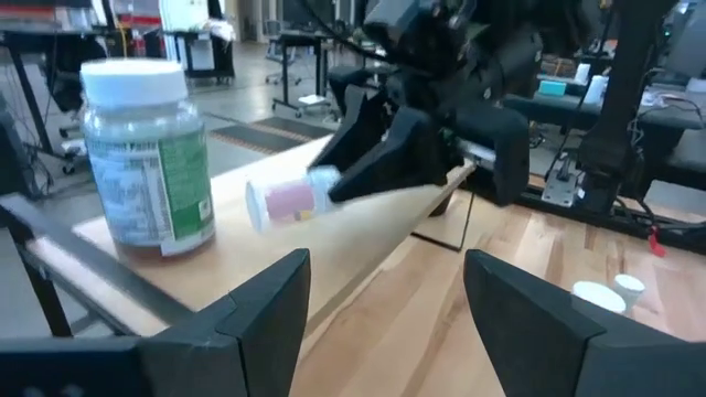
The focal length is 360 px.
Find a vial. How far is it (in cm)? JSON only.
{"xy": [288, 200], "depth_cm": 22.7}
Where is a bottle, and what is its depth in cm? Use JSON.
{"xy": [143, 128], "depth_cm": 18.7}
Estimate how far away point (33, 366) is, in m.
0.04
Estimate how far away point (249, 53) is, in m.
5.64
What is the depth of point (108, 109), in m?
0.18
